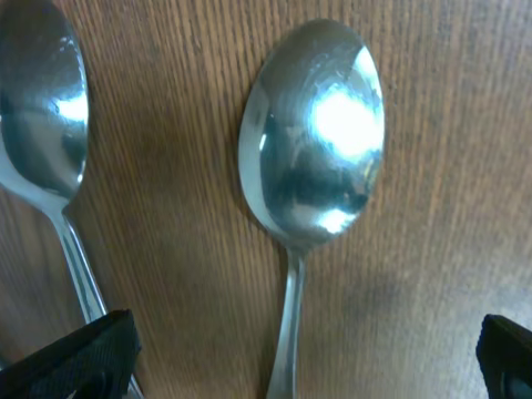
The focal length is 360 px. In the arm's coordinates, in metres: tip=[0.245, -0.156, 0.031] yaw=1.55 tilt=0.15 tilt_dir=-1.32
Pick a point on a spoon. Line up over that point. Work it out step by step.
Spoon: pixel (28, 93)
Going straight down, the gripper lands at: (320, 248)
Error right in the picture ≈ -0.092 m
Error up in the picture ≈ 0.053 m
Picture right, in the arm's axes = (cos(yaw), sin(yaw)) = (cos(1.55), sin(1.55)) = (0.021, 1.000)
Picture up, in the arm's axes = (-sin(yaw), cos(yaw)) = (-1.000, 0.021)
Move = error right × picture right + error up × picture up = -0.092 × (0.021, 1.000) + 0.053 × (-1.000, 0.021) = (-0.055, -0.091) m
Target = tip + move = (0.245, -0.156) + (-0.055, -0.091) = (0.190, -0.247) m
Distance to move = √((-0.055)² + (-0.091)²) = 0.106 m
Lined up to begin with (within 0.02 m)? 0.106 ≥ 0.02, so no
